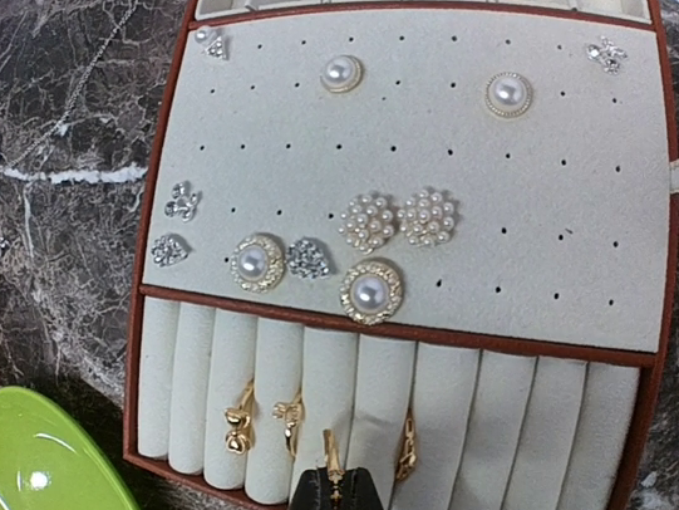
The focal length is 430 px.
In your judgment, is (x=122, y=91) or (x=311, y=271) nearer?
(x=311, y=271)

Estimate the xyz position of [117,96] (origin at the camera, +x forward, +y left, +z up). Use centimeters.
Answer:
(16.6, 9.9, 7.2)

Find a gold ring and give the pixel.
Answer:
[331, 454]

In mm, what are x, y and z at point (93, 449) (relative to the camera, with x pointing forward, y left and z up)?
(135, 95, -74)

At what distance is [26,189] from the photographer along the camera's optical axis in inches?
7.14

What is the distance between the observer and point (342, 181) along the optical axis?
0.11 meters

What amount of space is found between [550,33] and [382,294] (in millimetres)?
84

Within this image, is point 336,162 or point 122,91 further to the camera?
point 122,91

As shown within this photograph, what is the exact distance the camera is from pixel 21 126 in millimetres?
188

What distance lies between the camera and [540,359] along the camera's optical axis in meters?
0.10

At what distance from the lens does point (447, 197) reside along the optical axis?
0.10m

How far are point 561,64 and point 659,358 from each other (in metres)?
0.08

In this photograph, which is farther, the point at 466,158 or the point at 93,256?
the point at 93,256

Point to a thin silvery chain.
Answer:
(94, 60)

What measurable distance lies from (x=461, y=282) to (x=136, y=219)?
12.5cm

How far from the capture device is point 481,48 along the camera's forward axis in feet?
0.33

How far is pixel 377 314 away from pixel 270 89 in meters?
0.07

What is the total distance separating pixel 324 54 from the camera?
114mm

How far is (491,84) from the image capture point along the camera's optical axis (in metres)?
0.10
